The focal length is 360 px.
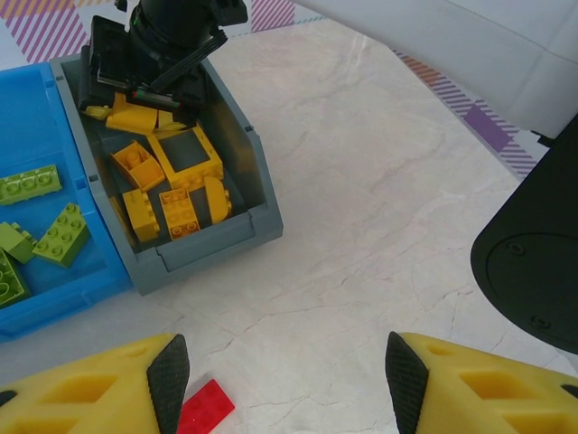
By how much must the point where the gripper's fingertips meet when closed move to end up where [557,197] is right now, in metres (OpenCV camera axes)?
(0.081, -0.041, 0.012)

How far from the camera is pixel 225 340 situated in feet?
1.14

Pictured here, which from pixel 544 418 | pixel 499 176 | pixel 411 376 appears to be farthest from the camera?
pixel 499 176

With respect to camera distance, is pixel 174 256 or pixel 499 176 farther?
pixel 499 176

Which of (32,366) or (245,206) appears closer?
(32,366)

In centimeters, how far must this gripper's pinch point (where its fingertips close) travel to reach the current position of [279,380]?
26.6

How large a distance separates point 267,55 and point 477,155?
14.27 inches

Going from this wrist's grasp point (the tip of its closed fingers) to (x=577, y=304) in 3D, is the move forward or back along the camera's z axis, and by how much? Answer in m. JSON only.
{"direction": "forward", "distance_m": 0.025}

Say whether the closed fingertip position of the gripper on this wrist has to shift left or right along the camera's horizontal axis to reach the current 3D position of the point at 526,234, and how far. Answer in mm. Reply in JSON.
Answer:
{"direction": "right", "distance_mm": 81}

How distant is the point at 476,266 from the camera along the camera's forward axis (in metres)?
0.14

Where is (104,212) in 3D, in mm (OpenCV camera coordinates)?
(-146, -4, 287)

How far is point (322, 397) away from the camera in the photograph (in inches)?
12.91

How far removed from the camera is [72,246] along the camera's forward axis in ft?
1.19

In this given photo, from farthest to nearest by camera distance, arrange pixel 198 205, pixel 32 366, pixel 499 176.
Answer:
pixel 499 176
pixel 198 205
pixel 32 366

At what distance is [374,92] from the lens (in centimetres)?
56.1

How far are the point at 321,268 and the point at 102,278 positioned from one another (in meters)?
0.22

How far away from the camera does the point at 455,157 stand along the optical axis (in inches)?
19.84

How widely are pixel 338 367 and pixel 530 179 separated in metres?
0.28

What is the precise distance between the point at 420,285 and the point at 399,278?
2.4cm

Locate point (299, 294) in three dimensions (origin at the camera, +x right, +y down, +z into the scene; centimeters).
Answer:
(1.7, 8.1, 37.8)

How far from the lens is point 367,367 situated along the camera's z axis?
34.5 cm

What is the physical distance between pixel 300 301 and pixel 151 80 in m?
0.25

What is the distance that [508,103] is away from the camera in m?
0.11

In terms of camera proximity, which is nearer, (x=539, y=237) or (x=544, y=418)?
(x=544, y=418)

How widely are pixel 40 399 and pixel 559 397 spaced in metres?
0.09

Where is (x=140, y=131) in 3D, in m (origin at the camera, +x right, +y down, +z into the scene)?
(-0.150, -0.090, 0.369)

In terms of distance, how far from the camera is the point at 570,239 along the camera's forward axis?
0.355ft
